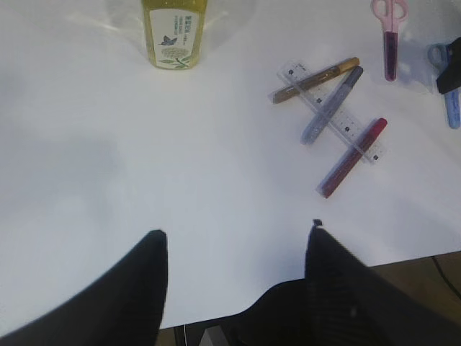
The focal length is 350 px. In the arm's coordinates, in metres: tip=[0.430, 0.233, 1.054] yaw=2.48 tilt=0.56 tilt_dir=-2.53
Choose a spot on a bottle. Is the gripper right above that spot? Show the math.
Bottle: at (173, 21)
Going straight down, the gripper lands at: (186, 230)
Error right in the image ≈ -0.024 m
Error up in the image ≈ 0.187 m
Image right, in the arm's axes = (cos(yaw), sin(yaw)) = (cos(2.48), sin(2.48)) = (-0.789, 0.614)
Image up, in the arm's axes = (-sin(yaw), cos(yaw)) = (-0.614, -0.789)
Move = error right × image right + error up × image up = -0.024 × (-0.789, 0.614) + 0.187 × (-0.614, -0.789) = (-0.096, -0.162) m
Goal = tip + move = (0.430, 0.233) + (-0.096, -0.162) = (0.334, 0.071) m
Length of the move = √((-0.096)² + (-0.162)²) = 0.188 m
Lined up (within 0.02 m)? 0.188 ≥ 0.02, so no
